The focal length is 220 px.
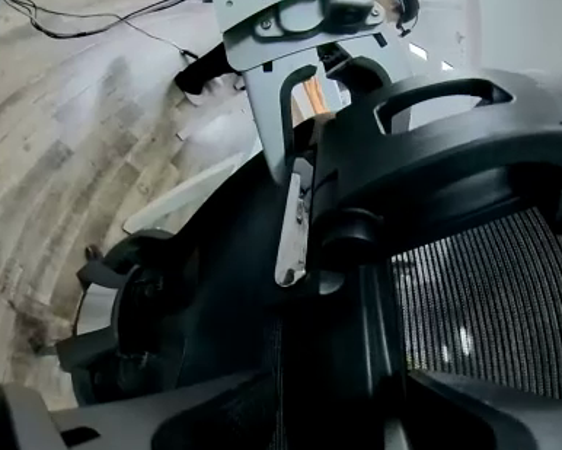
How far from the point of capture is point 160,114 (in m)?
1.627

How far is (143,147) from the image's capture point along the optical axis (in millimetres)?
1454

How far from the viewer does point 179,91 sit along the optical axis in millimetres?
1844

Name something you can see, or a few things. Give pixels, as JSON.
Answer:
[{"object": "mesh headrest", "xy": [505, 310]}]

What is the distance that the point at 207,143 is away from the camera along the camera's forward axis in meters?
2.062

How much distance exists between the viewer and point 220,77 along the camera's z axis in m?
2.435

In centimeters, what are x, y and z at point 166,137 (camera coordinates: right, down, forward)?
(-88.4, -67.3, 164.7)

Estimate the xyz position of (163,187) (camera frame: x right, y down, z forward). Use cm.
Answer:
(-82.9, -27.7, 154.6)

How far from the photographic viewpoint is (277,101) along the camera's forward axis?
0.159 metres

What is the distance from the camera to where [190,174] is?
5.885 feet

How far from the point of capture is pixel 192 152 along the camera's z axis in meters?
1.870
